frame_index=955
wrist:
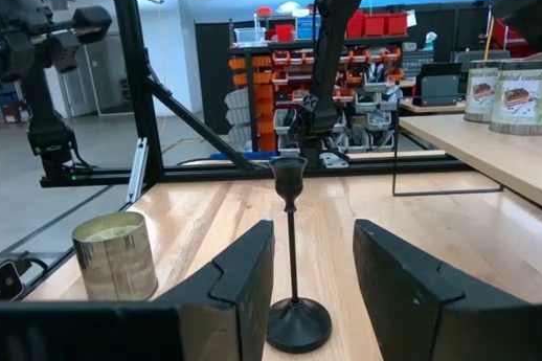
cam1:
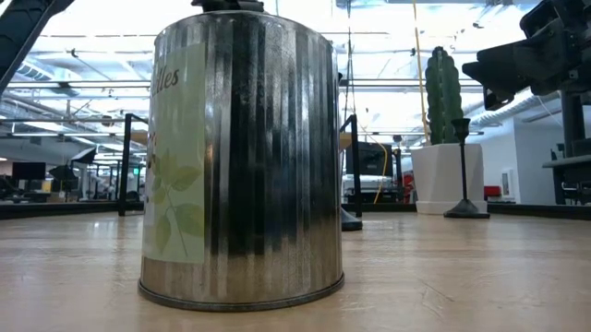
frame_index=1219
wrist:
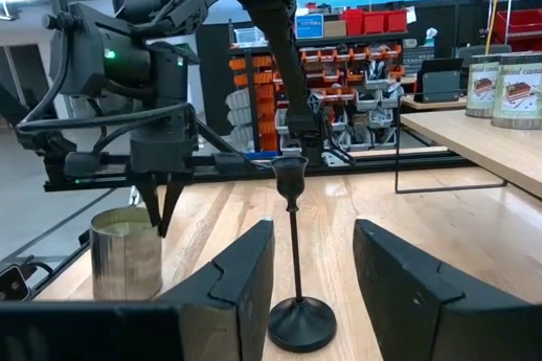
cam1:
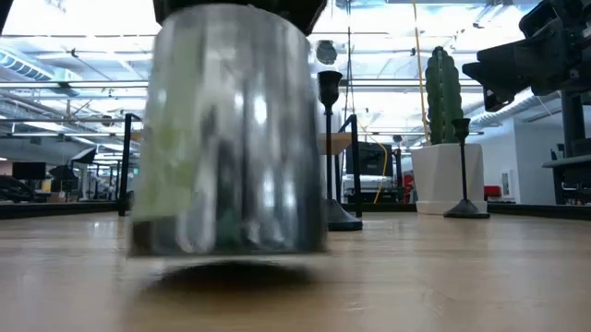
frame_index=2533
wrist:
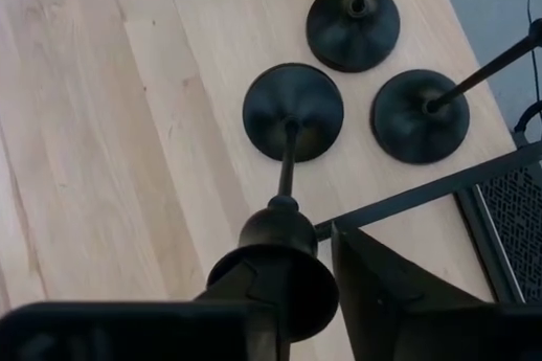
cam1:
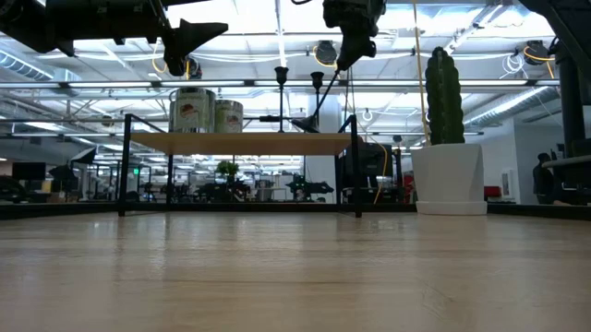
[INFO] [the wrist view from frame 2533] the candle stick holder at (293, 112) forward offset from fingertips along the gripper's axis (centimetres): 12.6
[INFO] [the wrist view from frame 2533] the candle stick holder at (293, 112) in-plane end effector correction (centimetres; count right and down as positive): (-0.2, -1.6)
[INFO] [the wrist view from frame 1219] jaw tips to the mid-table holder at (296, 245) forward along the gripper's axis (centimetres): 16.1
